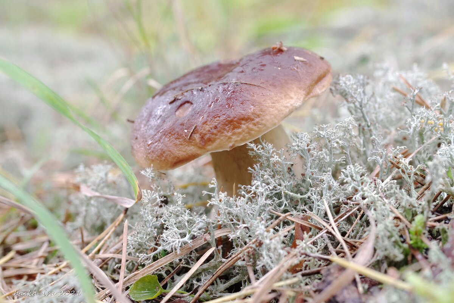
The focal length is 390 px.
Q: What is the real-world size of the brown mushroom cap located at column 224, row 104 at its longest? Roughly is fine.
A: about 0.08m
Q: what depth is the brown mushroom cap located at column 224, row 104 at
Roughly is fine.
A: about 0.15m
